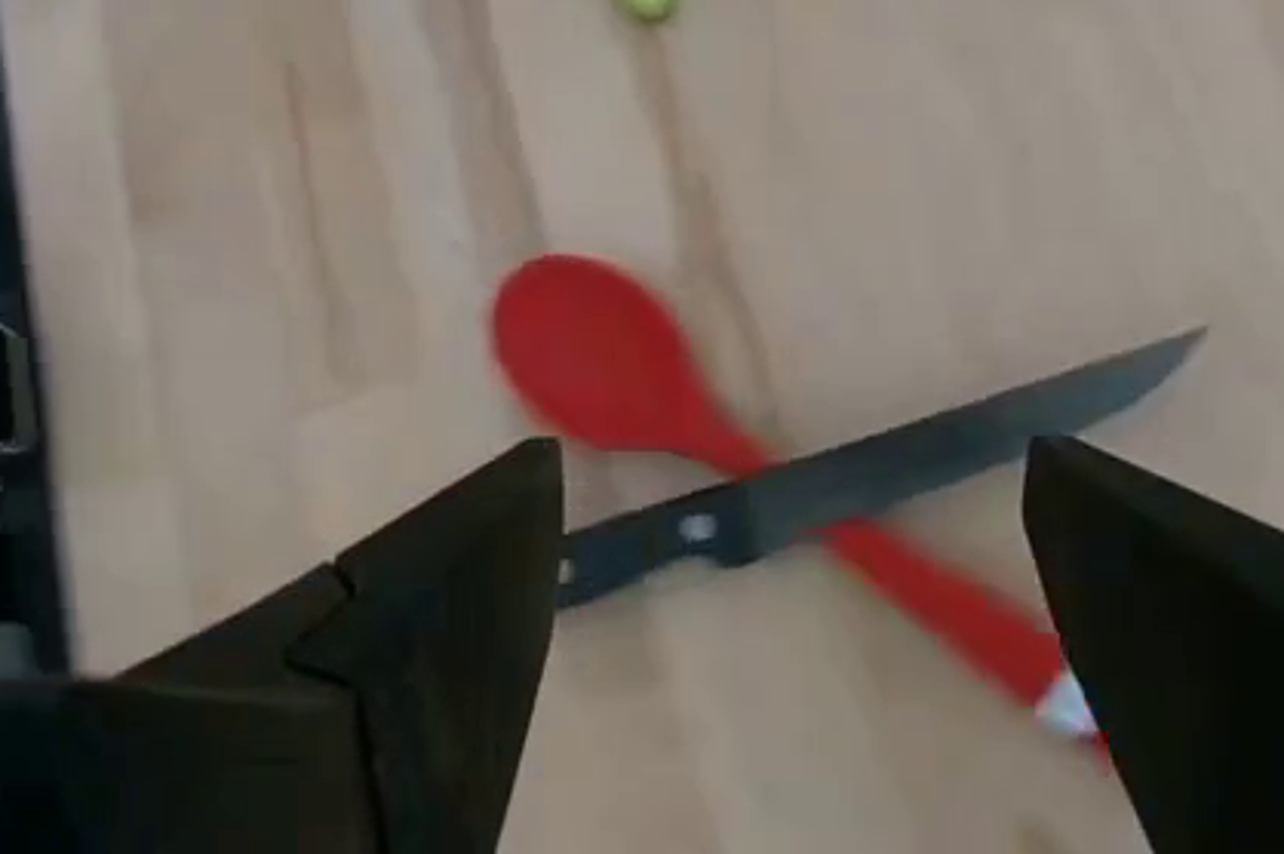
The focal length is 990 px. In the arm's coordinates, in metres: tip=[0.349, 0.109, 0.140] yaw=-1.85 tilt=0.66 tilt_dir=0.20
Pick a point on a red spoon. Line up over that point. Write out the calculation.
Red spoon: at (591, 348)
Where the gripper would land: (930, 494)
Error right in the image ≈ -0.084 m
Error up in the image ≈ 0.038 m
Image right, in the arm's axes = (cos(yaw), sin(yaw)) = (cos(-1.85), sin(-1.85)) = (-0.276, -0.961)
Image up, in the arm's axes = (-sin(yaw), cos(yaw)) = (0.961, -0.276)
Move = error right · image right + error up · image up = -0.084 · (-0.276, -0.961) + 0.038 · (0.961, -0.276) = (0.060, 0.070) m
New position = tip + move = (0.349, 0.109) + (0.060, 0.070) = (0.409, 0.179) m
Length of the move = √(0.060² + 0.070²) = 0.092 m
Lined up to begin with (within 0.02 m)? 0.092 ≥ 0.02, so no
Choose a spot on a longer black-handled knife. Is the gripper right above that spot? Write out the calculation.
Longer black-handled knife: at (735, 520)
Where the gripper would land: (930, 494)
Error right in the image ≈ -0.044 m
Error up in the image ≈ -0.005 m
Image right, in the arm's axes = (cos(yaw), sin(yaw)) = (cos(-1.85), sin(-1.85)) = (-0.276, -0.961)
Image up, in the arm's axes = (-sin(yaw), cos(yaw)) = (0.961, -0.276)
Move = error right · image right + error up · image up = -0.044 · (-0.276, -0.961) + (-0.005) · (0.961, -0.276) = (0.007, 0.044) m
New position = tip + move = (0.349, 0.109) + (0.007, 0.044) = (0.356, 0.153) m
Length of the move = √(0.007² + 0.044²) = 0.045 m
Lined up (within 0.02 m)? 0.045 ≥ 0.02, so no
